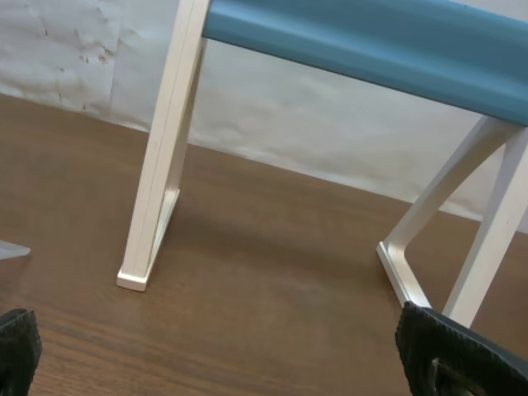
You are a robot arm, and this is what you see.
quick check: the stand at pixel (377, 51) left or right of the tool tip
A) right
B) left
A
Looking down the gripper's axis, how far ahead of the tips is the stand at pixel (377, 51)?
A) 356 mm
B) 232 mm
B
